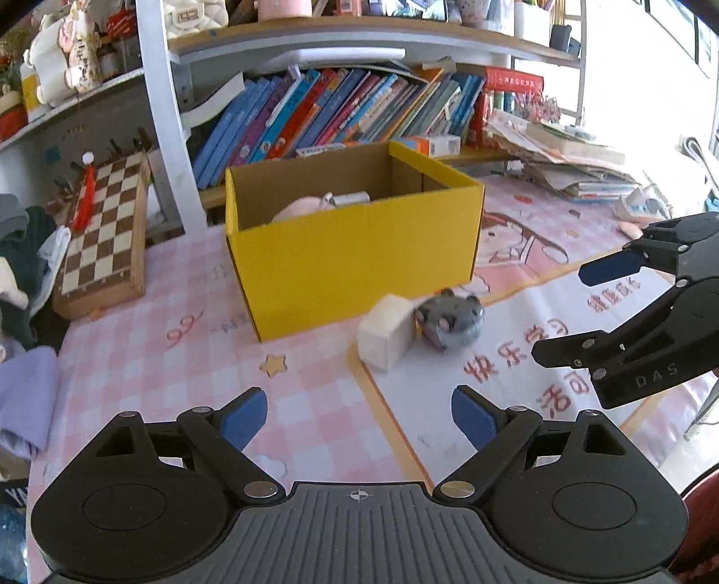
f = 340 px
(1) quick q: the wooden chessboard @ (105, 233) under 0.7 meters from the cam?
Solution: yes
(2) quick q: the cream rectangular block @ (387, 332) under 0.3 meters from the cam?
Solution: yes
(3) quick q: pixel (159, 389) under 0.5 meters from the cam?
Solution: yes
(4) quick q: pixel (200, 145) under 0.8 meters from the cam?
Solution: yes
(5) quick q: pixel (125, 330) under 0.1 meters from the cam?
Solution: no
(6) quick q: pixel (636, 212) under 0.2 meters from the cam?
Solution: no
